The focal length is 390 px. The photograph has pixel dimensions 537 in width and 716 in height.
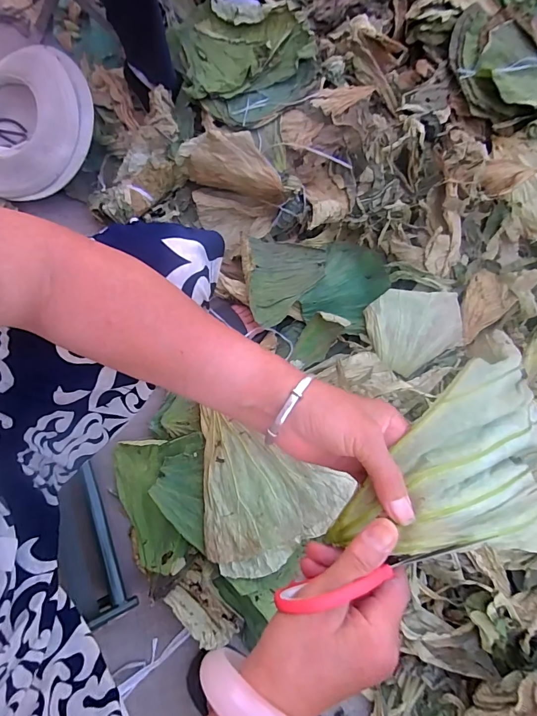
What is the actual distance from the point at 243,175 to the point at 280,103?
221 mm

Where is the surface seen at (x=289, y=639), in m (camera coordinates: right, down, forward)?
(0.012, 0.165, 0.231)

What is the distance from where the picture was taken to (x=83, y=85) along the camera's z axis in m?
0.823

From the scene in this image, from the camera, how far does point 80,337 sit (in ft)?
0.939

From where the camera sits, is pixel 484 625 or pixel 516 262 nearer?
pixel 484 625

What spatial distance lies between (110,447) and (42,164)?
1.971ft

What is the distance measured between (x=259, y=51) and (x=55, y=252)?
2.922 ft

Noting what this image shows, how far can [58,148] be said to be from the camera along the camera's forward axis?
0.812 meters

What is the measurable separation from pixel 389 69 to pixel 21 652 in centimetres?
130.0

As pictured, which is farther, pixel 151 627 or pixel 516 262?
pixel 516 262

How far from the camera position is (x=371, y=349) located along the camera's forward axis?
0.758m

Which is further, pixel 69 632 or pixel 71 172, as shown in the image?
pixel 71 172

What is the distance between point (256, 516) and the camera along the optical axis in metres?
0.632

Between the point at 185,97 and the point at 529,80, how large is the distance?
784 mm

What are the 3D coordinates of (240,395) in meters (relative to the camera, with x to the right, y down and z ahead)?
(-0.020, 0.028, 0.288)

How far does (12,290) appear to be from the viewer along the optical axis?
0.244 metres

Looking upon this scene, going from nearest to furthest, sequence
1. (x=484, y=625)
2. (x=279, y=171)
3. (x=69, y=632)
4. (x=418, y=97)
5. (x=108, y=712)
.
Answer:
(x=108, y=712) < (x=69, y=632) < (x=484, y=625) < (x=279, y=171) < (x=418, y=97)

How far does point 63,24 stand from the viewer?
1.086 m

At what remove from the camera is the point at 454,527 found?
26.5 centimetres

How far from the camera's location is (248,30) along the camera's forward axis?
2.990ft

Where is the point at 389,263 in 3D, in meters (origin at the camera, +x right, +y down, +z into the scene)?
(0.247, -0.193, 0.808)

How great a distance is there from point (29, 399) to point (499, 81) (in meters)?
1.096

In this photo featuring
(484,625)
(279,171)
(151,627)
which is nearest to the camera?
(484,625)
